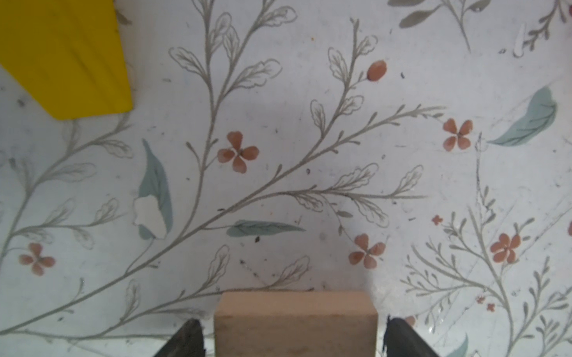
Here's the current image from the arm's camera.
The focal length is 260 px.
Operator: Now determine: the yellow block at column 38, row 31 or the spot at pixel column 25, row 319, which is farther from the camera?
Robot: The spot at pixel column 25, row 319
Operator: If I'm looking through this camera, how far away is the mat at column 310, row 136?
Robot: 9.8 centimeters
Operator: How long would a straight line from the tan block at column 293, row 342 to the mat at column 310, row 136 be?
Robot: 7.0 centimeters
